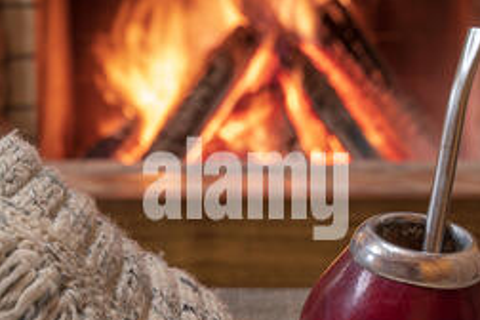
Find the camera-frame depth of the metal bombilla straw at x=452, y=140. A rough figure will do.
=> Roughly 645 mm.
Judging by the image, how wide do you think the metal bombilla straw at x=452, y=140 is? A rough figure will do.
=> Roughly 7 mm.
